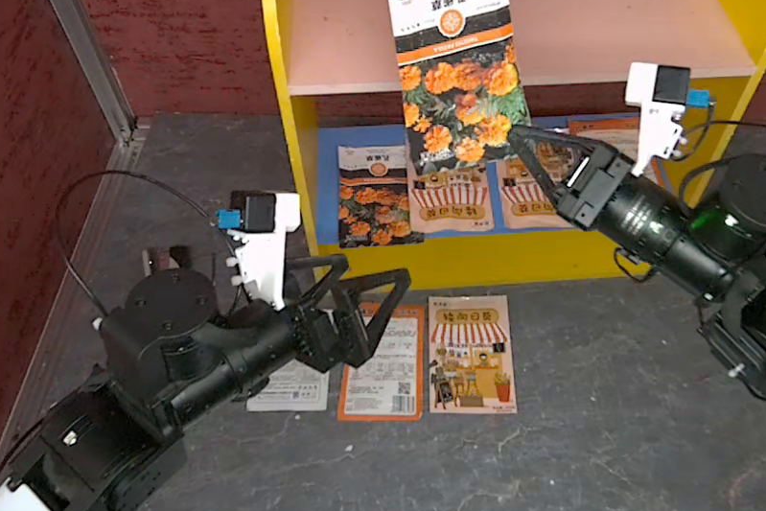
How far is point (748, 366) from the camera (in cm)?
48.7
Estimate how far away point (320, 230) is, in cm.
90.2
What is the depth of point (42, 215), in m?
1.025
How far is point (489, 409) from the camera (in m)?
0.908
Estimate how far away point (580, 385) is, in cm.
93.2
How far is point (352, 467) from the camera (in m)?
0.861
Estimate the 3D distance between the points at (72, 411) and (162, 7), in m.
0.779
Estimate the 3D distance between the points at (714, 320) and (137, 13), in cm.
96.5
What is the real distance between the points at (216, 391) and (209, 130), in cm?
79.0
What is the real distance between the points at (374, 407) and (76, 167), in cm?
62.8
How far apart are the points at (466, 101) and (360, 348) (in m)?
0.230
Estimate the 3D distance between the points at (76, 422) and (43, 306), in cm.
66.4
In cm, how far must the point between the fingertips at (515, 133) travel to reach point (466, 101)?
5.3
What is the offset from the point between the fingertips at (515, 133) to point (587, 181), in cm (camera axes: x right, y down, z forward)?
5.1, 4.1, -4.4
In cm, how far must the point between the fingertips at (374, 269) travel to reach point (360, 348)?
10.1
